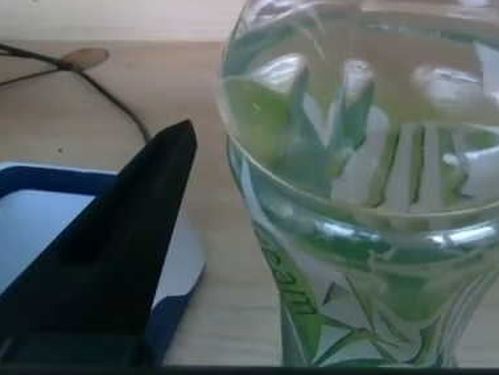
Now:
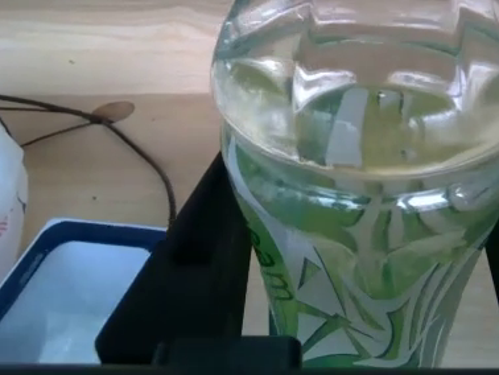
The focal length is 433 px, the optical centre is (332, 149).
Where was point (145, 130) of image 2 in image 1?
[121, 77]
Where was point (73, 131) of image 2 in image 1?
[37, 77]
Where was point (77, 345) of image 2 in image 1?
hidden
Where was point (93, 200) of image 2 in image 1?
[59, 151]
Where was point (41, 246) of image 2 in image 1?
out of view
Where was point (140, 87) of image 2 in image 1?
[116, 32]
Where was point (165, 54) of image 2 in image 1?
out of view
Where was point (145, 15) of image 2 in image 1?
out of view
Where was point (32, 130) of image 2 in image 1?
out of view
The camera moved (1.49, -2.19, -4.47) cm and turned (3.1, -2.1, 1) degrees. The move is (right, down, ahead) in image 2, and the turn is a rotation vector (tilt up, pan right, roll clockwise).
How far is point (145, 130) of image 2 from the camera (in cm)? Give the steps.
In image 1: (121, 77)
Lens distortion: small
Without the rotation = (121, 77) rotated by (-3.1, 2.1, -1) degrees = (141, 105)
Parallax in y = 105 - 130 = -25 px
Pixels from centre = 105 - 149 = -44 px
Depth = (focal length * move down - pixels from centre * move ahead) / parallax = (433 * (-2.19) - (-44) * (-4.47)) / (-25) = (-948.27 - 196.68) / (-25) = -1144.95 / (-25) = 45.8 cm
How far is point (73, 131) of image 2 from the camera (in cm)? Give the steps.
In image 1: (37, 77)
Lens distortion: small
Without the rotation = (37, 77) rotated by (-3.1, 2.1, -1) degrees = (61, 107)
Parallax in y = 107 - 131 = -24 px
Pixels from centre = 107 - 149 = -42 px
Depth = (focal length * move down - pixels from centre * move ahead) / parallax = (433 * (-2.19) - (-42) * (-4.47)) / (-24) = (-948.27 - 187.74) / (-24) = -1136.01 / (-24) = 47.3 cm
